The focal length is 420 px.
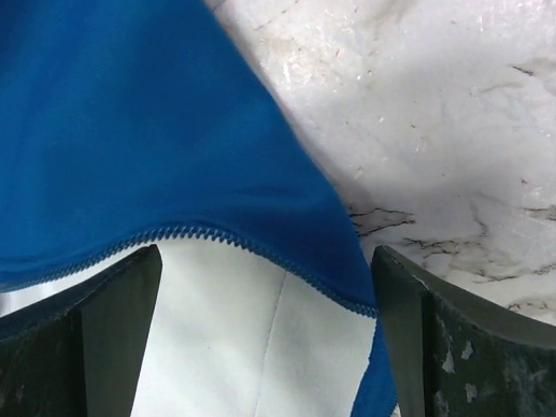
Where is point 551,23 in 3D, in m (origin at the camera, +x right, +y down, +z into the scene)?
(0.087, -0.059, 0.131)

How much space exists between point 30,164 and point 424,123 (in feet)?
0.56

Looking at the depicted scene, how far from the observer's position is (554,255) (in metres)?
0.15

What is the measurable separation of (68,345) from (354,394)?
15.6cm

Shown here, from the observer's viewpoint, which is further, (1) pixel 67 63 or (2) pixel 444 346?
(1) pixel 67 63

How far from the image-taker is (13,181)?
20.1cm

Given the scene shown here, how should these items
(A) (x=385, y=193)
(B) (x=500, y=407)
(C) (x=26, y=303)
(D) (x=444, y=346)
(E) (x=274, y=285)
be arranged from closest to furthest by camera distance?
(B) (x=500, y=407)
(D) (x=444, y=346)
(A) (x=385, y=193)
(E) (x=274, y=285)
(C) (x=26, y=303)

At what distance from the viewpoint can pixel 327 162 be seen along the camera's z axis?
17.5cm

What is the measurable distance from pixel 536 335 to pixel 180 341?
8.09 inches

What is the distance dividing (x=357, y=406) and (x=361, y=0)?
0.18 m

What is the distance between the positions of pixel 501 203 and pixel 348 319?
83mm

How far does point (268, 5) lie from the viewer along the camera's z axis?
165 millimetres

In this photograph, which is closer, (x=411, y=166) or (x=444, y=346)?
(x=444, y=346)

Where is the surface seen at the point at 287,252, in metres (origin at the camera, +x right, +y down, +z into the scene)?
(0.004, 0.018, 0.171)

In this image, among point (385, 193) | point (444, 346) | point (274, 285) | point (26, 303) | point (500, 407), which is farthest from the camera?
point (26, 303)

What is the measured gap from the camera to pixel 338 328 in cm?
19.7

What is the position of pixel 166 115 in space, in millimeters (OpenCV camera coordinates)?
(-48, -40, 180)

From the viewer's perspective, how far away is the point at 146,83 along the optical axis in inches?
6.92

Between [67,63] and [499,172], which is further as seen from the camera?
[67,63]

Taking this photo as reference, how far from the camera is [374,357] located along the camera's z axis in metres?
0.19

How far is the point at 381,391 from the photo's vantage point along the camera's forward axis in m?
0.19

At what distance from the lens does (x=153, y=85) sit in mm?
176

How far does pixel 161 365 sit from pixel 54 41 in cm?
18.5
